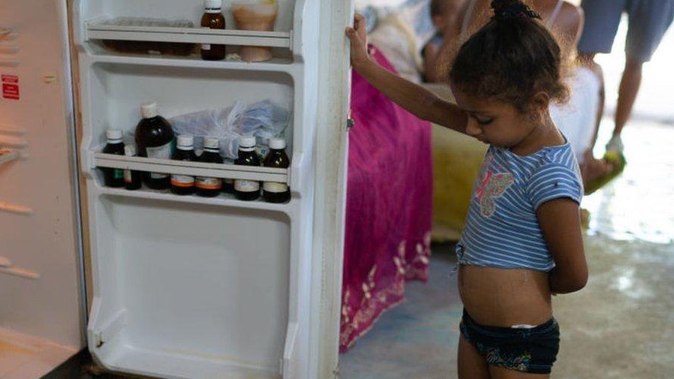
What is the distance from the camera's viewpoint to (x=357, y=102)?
102 inches

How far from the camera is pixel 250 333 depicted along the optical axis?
1.86 m

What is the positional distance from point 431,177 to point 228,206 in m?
1.42

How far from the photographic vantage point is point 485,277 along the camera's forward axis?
1406 millimetres

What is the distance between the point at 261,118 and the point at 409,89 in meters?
0.34

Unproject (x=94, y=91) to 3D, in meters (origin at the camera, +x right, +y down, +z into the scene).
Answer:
(-0.56, -0.23, 1.70)

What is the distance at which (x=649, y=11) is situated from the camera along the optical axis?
3.80 metres

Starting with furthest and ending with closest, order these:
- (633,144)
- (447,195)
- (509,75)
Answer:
(633,144)
(447,195)
(509,75)

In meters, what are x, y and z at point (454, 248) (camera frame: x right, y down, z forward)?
(0.53, 0.27, 3.31)

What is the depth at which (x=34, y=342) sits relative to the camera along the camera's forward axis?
6.47ft

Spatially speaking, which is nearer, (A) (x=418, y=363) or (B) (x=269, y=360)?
(B) (x=269, y=360)

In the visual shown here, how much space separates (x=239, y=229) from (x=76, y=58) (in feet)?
1.85

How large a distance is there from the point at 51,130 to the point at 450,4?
2932 mm

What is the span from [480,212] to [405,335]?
1211 millimetres

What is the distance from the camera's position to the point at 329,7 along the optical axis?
1.63 metres

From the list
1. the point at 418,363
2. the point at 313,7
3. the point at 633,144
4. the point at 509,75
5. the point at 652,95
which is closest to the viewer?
the point at 509,75

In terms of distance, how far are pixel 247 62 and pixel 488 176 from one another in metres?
0.58

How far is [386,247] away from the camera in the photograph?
100 inches

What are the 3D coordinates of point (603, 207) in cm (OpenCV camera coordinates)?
(145, 10, 394)

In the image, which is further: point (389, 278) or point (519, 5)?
point (389, 278)

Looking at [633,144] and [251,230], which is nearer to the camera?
[251,230]

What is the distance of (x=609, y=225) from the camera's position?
368 cm

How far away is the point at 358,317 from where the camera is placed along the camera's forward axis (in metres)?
2.42
